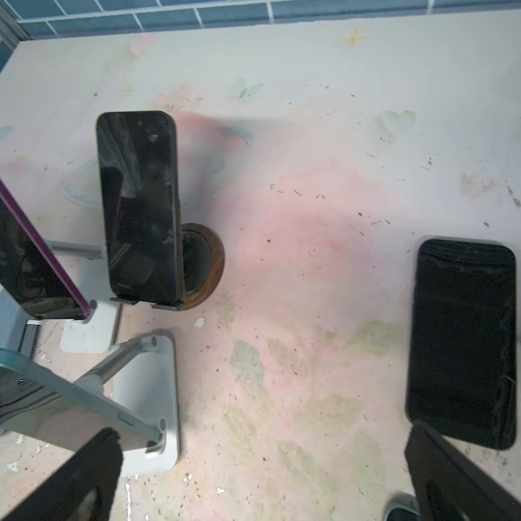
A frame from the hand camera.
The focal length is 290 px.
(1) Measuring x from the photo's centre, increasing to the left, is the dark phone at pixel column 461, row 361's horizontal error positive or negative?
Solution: Negative
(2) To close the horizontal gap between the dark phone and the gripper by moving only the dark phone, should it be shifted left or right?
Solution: Left
